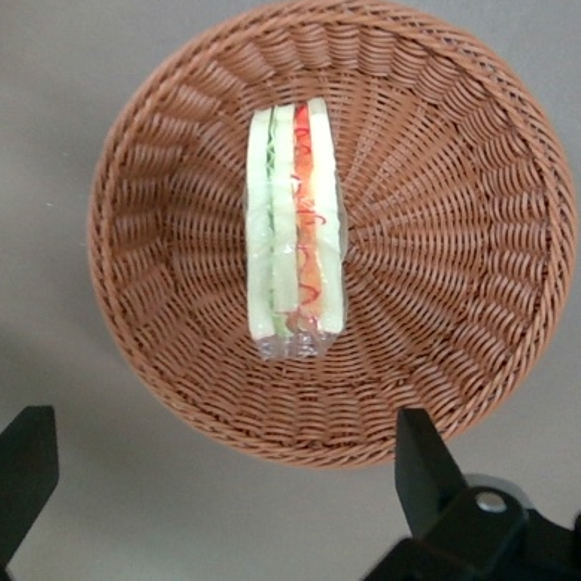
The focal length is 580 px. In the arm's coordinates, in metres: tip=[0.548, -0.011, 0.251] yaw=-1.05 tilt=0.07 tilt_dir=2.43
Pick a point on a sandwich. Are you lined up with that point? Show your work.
Sandwich: pixel (298, 239)
Spot straight below the gripper: (265, 287)
Error right in the image: about 0.016 m
Error up in the image: about 0.021 m
Image right, in the arm's axes = (cos(yaw), sin(yaw)) = (cos(-1.05), sin(-1.05)) = (0.498, -0.867)
Image up, in the arm's axes = (-sin(yaw), cos(yaw)) = (0.867, 0.498)
Move = error right * image right + error up * image up = 0.016 * (0.498, -0.867) + 0.021 * (0.867, 0.498) = (0.026, -0.003) m
Goal = tip + move = (0.548, -0.011) + (0.026, -0.003) = (0.574, -0.014) m
Distance to move = sqrt(0.026^2 + (-0.003)^2) = 0.026 m
Lined up (within 0.02 m)? 0.026 >= 0.02, so no
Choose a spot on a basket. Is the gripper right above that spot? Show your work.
Basket: pixel (464, 239)
Spot straight below the gripper: (265, 287)
Error right in the image: about 0.123 m
Error up in the image: about 0.003 m
Image right, in the arm's axes = (cos(yaw), sin(yaw)) = (cos(-1.05), sin(-1.05)) = (0.498, -0.867)
Image up, in the arm's axes = (-sin(yaw), cos(yaw)) = (0.867, 0.498)
Move = error right * image right + error up * image up = 0.123 * (0.498, -0.867) + 0.003 * (0.867, 0.498) = (0.064, -0.105) m
Goal = tip + move = (0.548, -0.011) + (0.064, -0.105) = (0.612, -0.116) m
Distance to move = sqrt(0.064^2 + (-0.105)^2) = 0.123 m
Lined up (within 0.02 m)? 0.123 >= 0.02, so no
